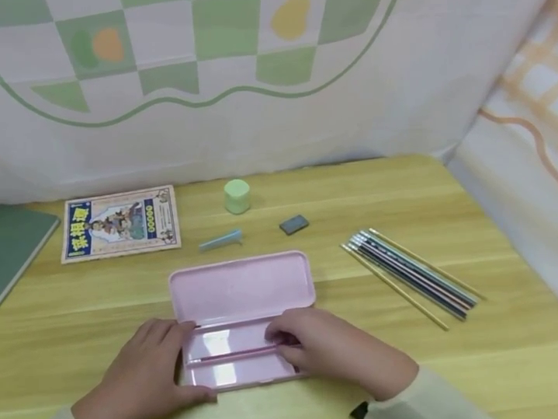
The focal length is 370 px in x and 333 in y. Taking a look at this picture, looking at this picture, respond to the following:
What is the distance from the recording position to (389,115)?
0.71m

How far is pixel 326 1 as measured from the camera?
1.613 ft

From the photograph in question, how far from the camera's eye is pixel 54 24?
399 millimetres

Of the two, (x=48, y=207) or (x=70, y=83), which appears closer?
(x=70, y=83)

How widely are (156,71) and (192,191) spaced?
27.6cm

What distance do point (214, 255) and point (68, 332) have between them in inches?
10.17

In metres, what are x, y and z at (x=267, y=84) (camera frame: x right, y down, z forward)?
(-0.018, -0.210, 0.573)

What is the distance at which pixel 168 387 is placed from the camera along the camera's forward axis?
0.41 m

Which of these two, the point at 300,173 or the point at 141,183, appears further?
the point at 300,173

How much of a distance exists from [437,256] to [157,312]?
0.44 m

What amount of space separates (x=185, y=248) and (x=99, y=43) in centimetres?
36.7

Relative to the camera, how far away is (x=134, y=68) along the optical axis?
0.48 metres

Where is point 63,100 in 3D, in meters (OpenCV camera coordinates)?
(-0.305, -0.175, 0.480)

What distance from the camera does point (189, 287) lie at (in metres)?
0.51

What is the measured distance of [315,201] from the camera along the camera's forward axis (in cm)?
70.9

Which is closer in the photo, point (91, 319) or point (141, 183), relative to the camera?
point (91, 319)

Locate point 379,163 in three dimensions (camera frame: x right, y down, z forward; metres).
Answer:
(0.191, -0.100, 0.796)

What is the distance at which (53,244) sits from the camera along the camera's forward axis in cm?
59.1

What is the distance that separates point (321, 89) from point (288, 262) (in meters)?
0.31

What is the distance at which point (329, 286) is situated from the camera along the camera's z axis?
597 millimetres

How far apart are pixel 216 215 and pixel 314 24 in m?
0.36
